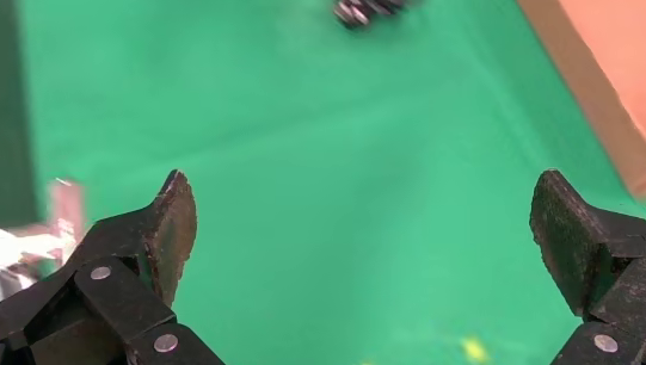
### Point x=258, y=128 and point x=195, y=362: distance (inches)?
11.5

### From the camera, how far is point x=643, y=99 (inches)?
15.7

### Point x=517, y=32: more than 10 inches from the lens or not?
yes

